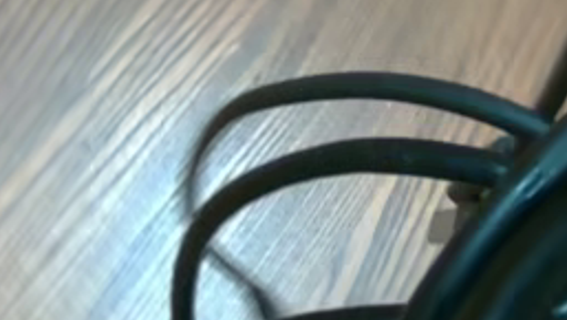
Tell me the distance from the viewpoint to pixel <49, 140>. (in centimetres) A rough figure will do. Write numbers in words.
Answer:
thirty-nine centimetres
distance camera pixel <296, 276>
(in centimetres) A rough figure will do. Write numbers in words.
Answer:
thirty-seven centimetres
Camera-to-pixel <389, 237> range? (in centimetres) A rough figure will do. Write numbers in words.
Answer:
thirty-eight centimetres
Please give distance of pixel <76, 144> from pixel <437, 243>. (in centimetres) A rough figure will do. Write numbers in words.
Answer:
twenty centimetres
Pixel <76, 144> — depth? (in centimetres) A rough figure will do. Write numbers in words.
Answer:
thirty-nine centimetres
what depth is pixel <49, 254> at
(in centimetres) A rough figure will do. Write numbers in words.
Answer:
thirty-eight centimetres
